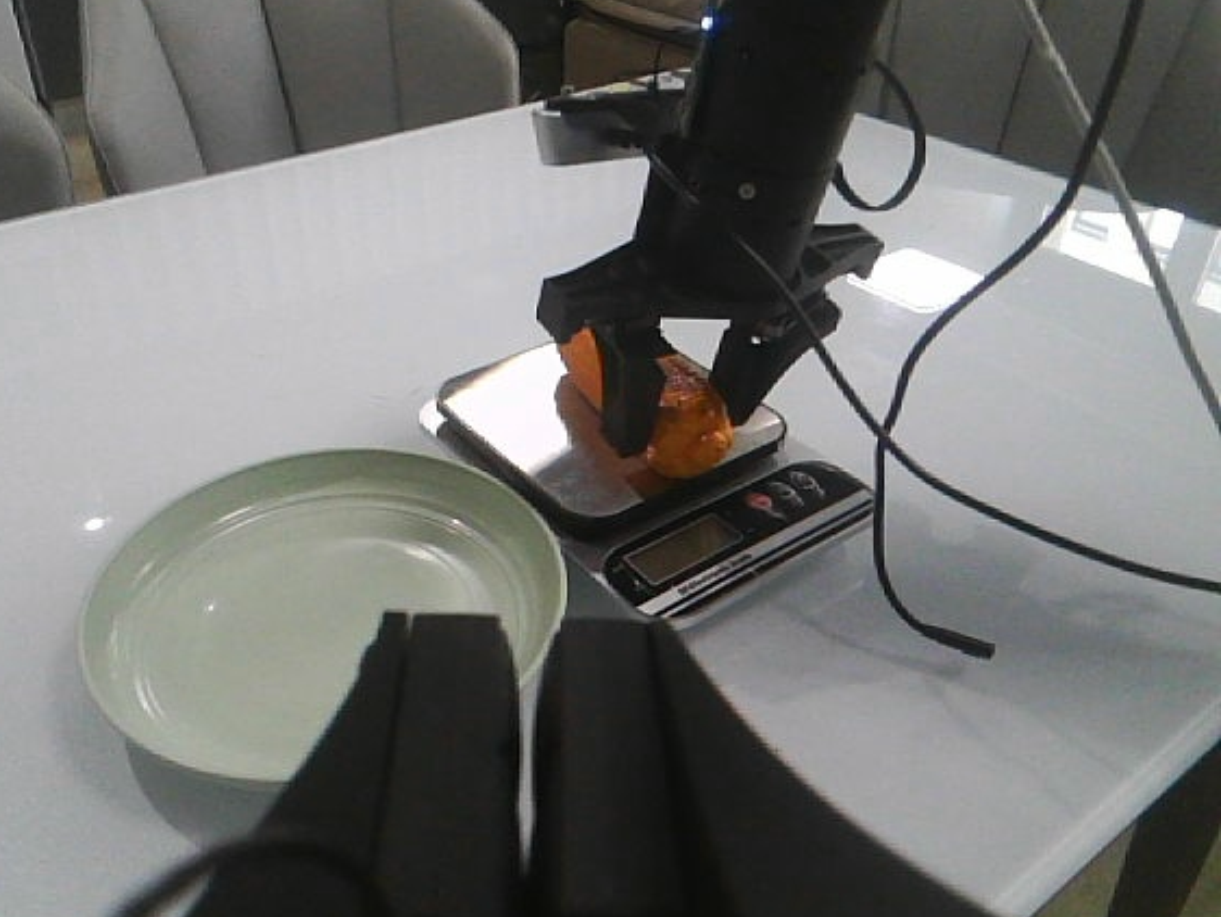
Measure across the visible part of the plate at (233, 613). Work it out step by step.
Physical span ≈ 19.4 cm
Edge pixels: (94, 696), (532, 511)
Apparent span = √((532 − 94)² + (696 − 511)²) = 475 px
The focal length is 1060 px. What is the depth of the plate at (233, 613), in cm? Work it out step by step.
Distance from the camera = focal length × physical span / apparent span = 1060 × 19.4 / 475 = 43.3 cm
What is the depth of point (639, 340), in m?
0.447
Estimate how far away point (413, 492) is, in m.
0.519
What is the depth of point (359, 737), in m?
0.089
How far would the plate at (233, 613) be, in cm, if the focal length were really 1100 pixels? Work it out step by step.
Distance from the camera = focal length × physical span / apparent span = 1100 × 19.4 / 475 = 44.9 cm
